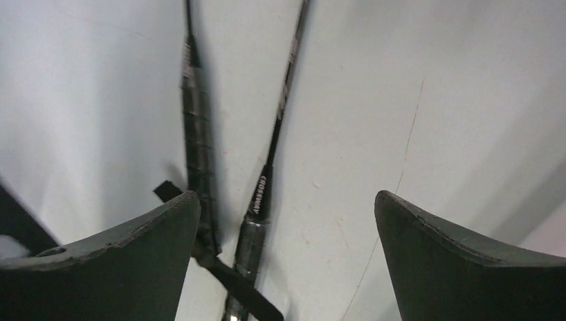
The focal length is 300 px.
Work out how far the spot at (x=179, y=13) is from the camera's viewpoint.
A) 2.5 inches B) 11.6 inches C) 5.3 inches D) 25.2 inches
B
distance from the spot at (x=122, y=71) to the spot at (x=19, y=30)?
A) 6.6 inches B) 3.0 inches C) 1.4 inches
A
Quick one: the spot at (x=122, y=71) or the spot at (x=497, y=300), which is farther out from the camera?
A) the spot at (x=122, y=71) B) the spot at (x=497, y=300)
A
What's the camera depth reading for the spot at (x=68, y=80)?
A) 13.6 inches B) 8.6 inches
A
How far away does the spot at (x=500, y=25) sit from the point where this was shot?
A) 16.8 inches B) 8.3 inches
B
